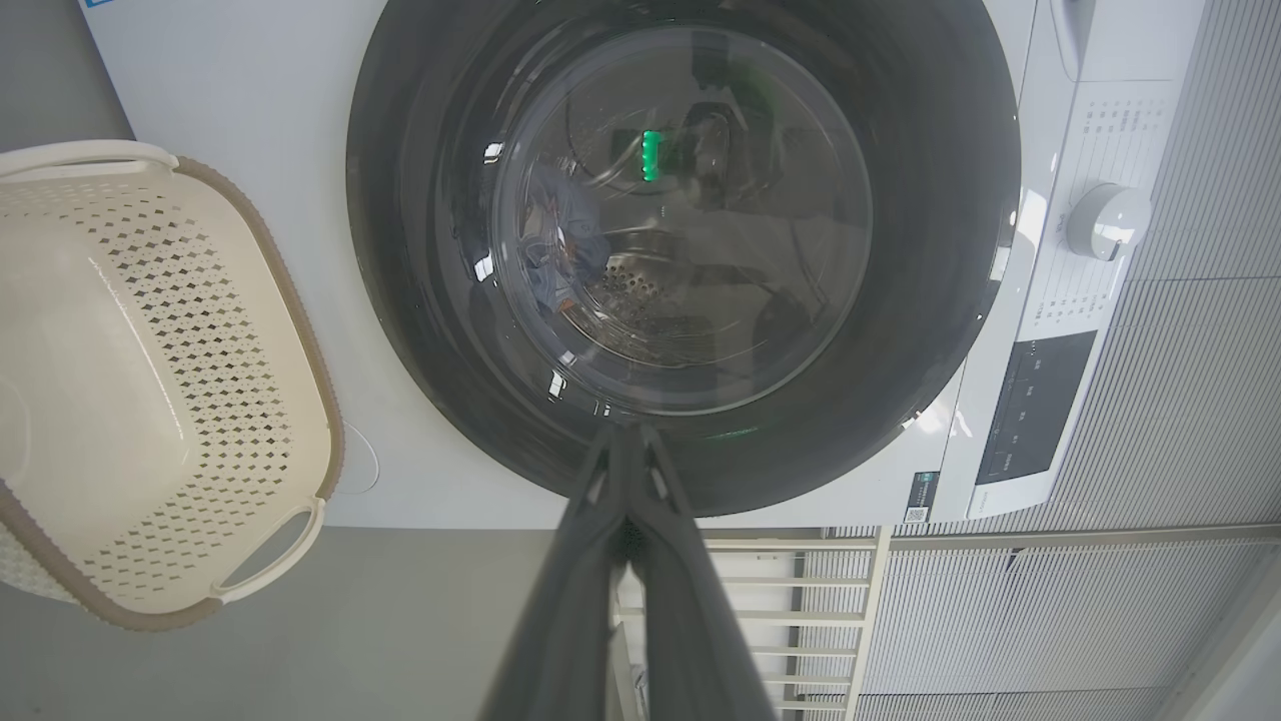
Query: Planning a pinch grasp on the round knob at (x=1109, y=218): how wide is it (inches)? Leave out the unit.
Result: 2.1
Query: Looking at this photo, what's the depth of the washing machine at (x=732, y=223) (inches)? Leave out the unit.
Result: 14.8
